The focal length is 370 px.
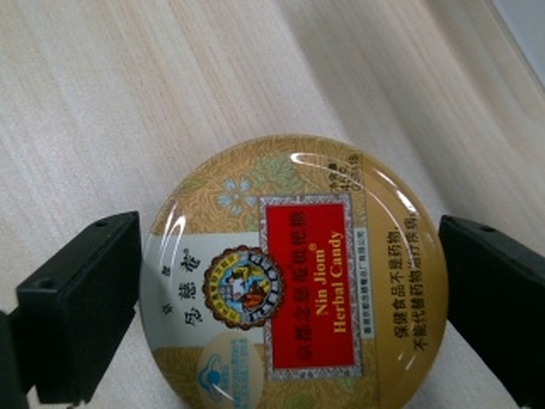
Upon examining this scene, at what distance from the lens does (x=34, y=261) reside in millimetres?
101

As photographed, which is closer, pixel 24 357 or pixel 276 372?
pixel 24 357

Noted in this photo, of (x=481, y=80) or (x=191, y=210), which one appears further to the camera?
(x=481, y=80)

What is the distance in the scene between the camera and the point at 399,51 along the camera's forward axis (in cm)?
11.6

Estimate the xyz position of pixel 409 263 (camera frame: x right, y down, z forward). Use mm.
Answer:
(31, 13, 86)

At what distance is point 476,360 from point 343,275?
5.5 centimetres

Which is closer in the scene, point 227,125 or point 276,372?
point 276,372

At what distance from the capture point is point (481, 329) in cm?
7.6

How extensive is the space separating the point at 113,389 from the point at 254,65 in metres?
0.10

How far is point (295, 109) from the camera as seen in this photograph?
0.11m

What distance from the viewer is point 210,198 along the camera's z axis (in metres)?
0.08

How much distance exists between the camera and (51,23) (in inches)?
4.26

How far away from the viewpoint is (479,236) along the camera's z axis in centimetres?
7.8

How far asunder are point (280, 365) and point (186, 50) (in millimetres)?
92

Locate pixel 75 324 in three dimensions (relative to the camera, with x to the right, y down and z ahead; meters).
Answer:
(-0.033, 0.020, 0.059)

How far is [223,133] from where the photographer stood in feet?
0.36

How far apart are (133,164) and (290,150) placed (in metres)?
0.05

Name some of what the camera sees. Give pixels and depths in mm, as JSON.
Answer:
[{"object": "round gold candy tin", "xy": [295, 273], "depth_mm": 84}]
